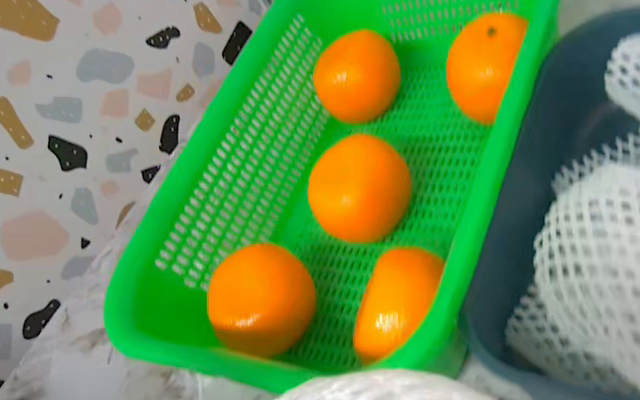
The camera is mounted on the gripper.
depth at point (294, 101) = 52.0 cm.
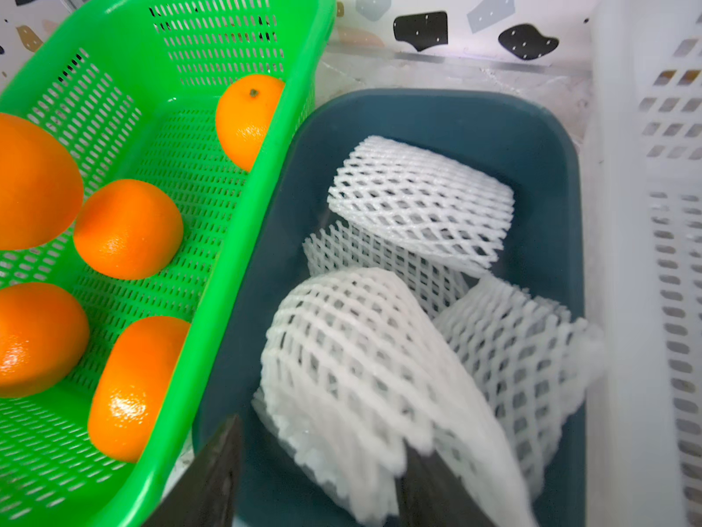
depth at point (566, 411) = 11.5 cm.
